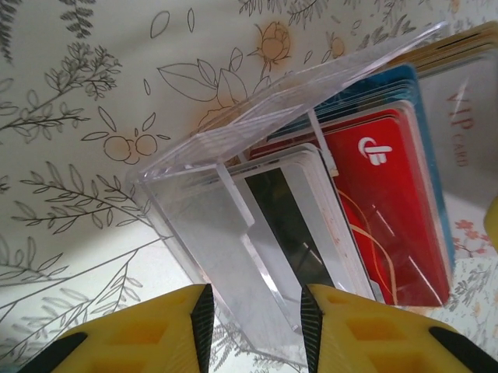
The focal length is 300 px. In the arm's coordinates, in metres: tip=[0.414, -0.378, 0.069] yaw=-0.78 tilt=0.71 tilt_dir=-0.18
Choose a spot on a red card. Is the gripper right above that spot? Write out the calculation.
Red card: pixel (389, 210)
Where the gripper would land: (194, 259)
Offset right in the image ≈ 0.045 m
Offset up in the image ≈ 0.025 m
Image right, in the arm's axes = (cos(yaw), sin(yaw)) = (cos(-0.78), sin(-0.78)) = (0.711, -0.703)
Image up, in the arm's axes = (-sin(yaw), cos(yaw)) = (0.703, 0.711)
Move = offset right · image right + offset up · image up = 0.045 · (0.711, -0.703) + 0.025 · (0.703, 0.711) = (0.050, -0.014) m
New position = tip + move = (0.414, -0.378) + (0.050, -0.014) = (0.464, -0.392) m
Length of the move = √(0.050² + (-0.014)²) = 0.052 m
Lined up (within 0.02 m)? 0.052 ≥ 0.02, so no
